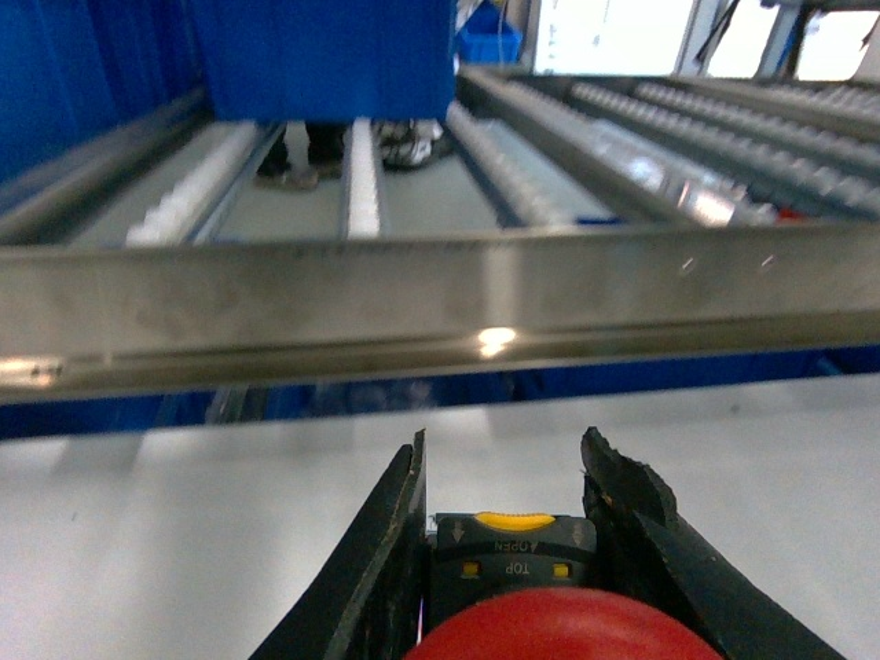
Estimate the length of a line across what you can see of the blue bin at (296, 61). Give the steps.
True size: about 31.2 cm
Opposite edges: (204, 61), (451, 61)
Size in the image = 451 - 204 = 247 px
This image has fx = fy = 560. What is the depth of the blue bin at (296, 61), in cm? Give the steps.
Depth = focal length * true size / size in the image = 560 * 31.2 / 247 = 70.7 cm
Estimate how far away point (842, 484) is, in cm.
41.9
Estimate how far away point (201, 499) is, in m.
0.378
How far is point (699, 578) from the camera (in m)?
0.067
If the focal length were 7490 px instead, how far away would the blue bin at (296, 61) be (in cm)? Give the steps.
Depth = focal length * true size / size in the image = 7490 * 31.2 / 247 = 946.1 cm
